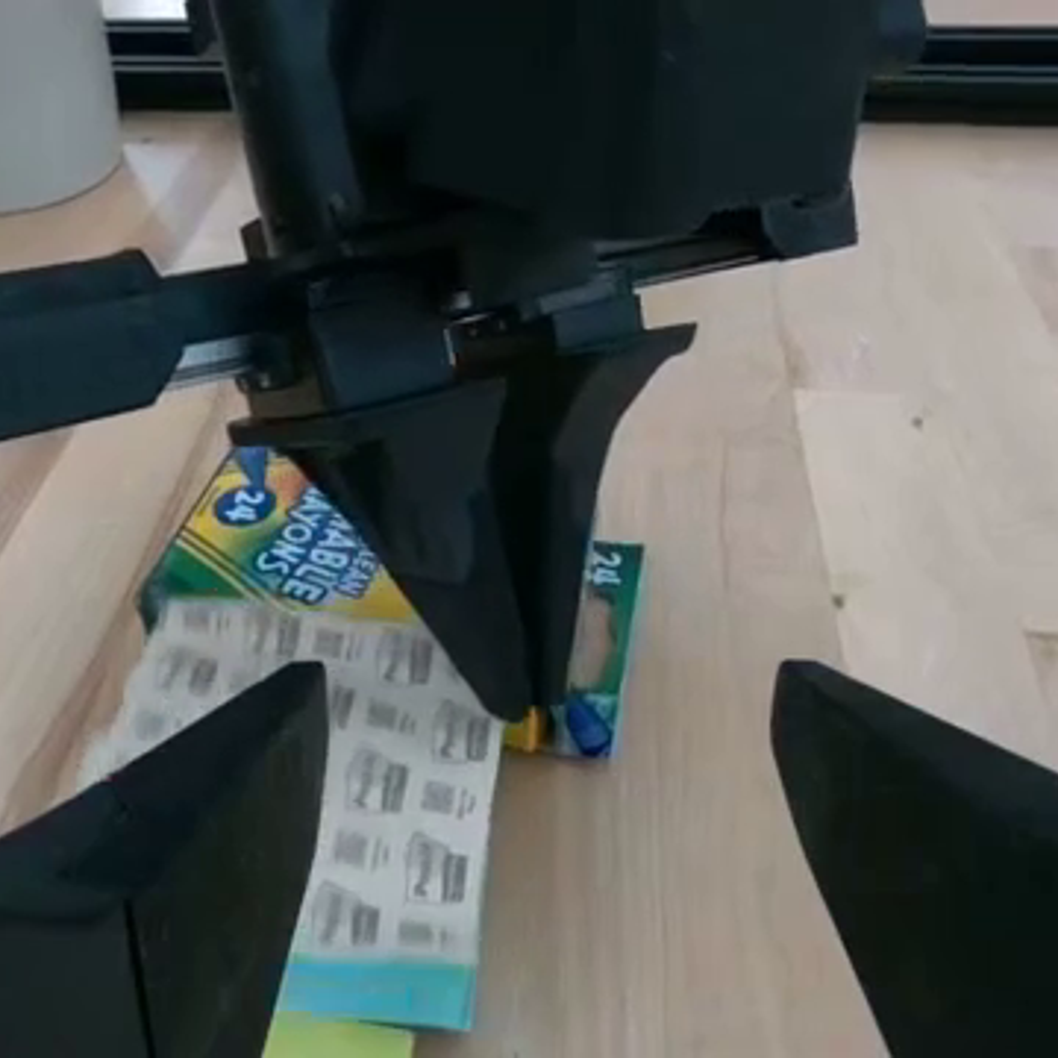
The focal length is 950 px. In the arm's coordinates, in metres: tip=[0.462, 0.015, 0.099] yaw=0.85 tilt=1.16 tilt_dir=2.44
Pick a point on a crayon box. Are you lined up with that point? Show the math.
Crayon box: at (283, 545)
Where the gripper would land if it went straight down: (537, 1020)
Gap right in the picture ~ -0.055 m
Gap up in the picture ~ 0.097 m
Picture right, in the arm's axes = (cos(yaw), sin(yaw)) = (cos(0.85), sin(0.85)) = (0.660, 0.751)
Picture up, in the arm's axes = (-sin(yaw), cos(yaw)) = (-0.751, 0.660)
Move = gap right * picture right + gap up * picture up = -0.055 * (0.660, 0.751) + 0.097 * (-0.751, 0.660) = (-0.109, 0.023) m
Target = tip + move = (0.462, 0.015) + (-0.109, 0.023) = (0.353, 0.038) m
Distance to move = sqrt((-0.109)**2 + 0.023**2) = 0.111 m
Lined up (within 0.02 m)? 0.111 >= 0.02, so no
